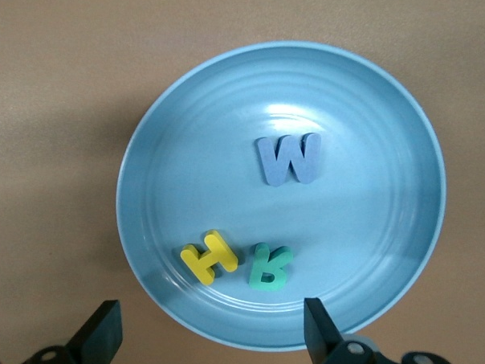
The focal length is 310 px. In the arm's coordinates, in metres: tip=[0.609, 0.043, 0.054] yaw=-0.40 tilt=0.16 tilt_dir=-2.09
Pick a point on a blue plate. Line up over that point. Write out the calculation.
Blue plate: pixel (160, 141)
Where the gripper would land: (218, 259)
Error right in the picture ≈ -0.032 m
Error up in the picture ≈ 0.080 m
Picture right, in the arm's axes = (cos(yaw), sin(yaw)) = (cos(-0.40), sin(-0.40)) = (0.921, -0.389)
Picture up, in the arm's axes = (-sin(yaw), cos(yaw)) = (0.389, 0.921)
Move = error right · picture right + error up · picture up = -0.032 · (0.921, -0.389) + 0.080 · (0.389, 0.921) = (0.002, 0.086) m
New position = tip + move = (0.609, 0.043) + (0.002, 0.086) = (0.611, 0.129) m
Distance to move = √(0.002² + 0.086²) = 0.086 m
Lined up already (within 0.02 m)? 0.086 ≥ 0.02, so no
